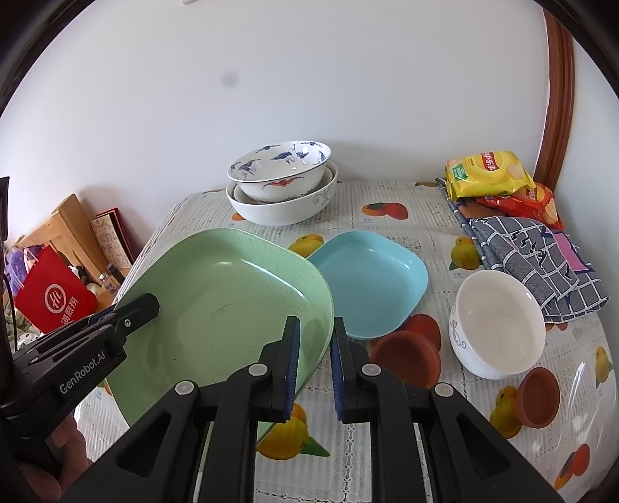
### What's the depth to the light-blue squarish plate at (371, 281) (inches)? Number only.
11.7

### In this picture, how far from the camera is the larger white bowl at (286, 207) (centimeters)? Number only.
33.5

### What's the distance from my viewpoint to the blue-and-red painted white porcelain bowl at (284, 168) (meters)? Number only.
0.451

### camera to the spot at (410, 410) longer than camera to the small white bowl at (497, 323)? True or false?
False.

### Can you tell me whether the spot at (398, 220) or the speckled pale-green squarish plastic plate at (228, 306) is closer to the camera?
speckled pale-green squarish plastic plate at (228, 306)

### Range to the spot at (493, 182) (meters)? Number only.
0.324

